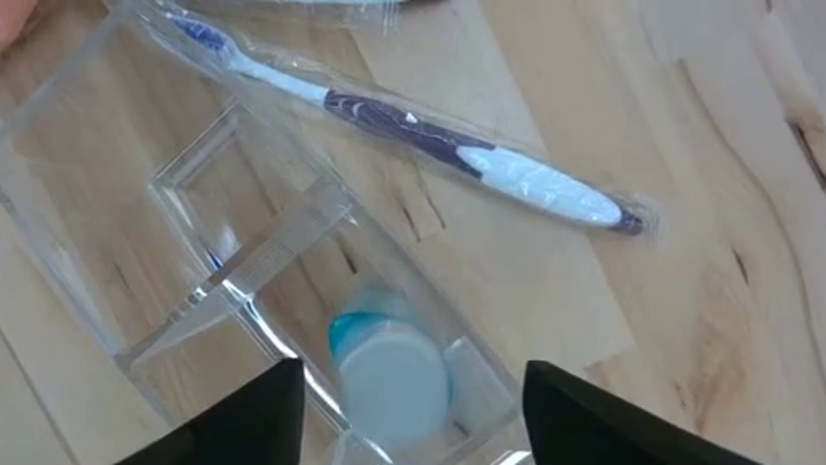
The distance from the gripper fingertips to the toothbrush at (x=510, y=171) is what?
~10.0 cm.

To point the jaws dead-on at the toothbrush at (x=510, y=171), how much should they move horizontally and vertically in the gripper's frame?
Right by 3.9 cm and up by 3.1 cm.

